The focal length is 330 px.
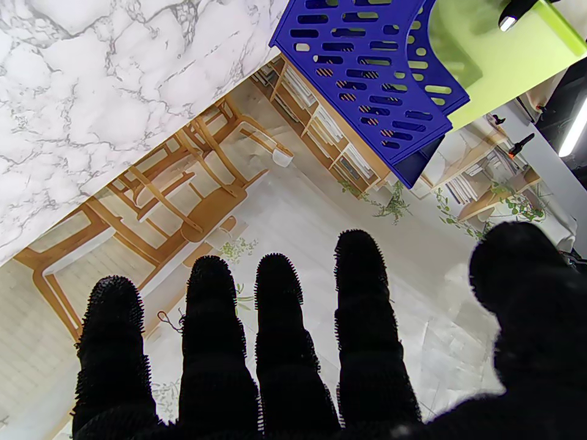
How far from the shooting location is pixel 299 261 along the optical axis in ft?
2.345

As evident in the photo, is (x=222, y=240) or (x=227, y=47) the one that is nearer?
(x=227, y=47)

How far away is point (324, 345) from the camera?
64.4 centimetres

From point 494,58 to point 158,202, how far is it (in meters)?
0.608

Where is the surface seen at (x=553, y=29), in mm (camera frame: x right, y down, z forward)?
(332, -243, 423)

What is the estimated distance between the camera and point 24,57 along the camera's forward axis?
18.8 cm

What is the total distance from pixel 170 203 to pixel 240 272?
195mm

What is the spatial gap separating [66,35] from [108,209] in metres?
0.437

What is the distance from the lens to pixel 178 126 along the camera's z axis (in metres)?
0.465

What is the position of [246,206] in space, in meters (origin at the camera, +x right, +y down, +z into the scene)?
(-0.103, -0.030, 0.730)

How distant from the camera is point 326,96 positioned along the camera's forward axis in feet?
1.604

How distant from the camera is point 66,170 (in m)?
0.323

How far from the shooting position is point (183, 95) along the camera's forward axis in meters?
0.402

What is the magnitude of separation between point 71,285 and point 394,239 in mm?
696

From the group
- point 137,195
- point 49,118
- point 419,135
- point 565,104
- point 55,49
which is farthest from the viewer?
point 565,104

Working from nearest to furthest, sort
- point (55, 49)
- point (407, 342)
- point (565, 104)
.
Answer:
point (55, 49), point (407, 342), point (565, 104)

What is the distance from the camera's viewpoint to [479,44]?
47.4 cm

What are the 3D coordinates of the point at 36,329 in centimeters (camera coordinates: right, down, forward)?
(-37.1, 15.8, 47.6)

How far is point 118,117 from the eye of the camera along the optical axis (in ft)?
1.057

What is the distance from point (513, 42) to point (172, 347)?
0.683 meters

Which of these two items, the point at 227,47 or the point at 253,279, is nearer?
the point at 227,47

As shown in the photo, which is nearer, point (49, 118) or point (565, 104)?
point (49, 118)

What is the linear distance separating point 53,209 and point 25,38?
235 millimetres
